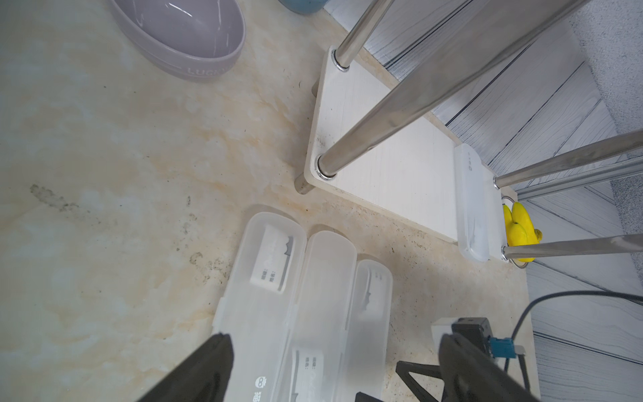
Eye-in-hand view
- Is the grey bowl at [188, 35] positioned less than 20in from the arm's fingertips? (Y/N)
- Y
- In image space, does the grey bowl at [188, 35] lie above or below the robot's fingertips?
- above
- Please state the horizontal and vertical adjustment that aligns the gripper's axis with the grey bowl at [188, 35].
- 6.2in to the left, 5.5in up
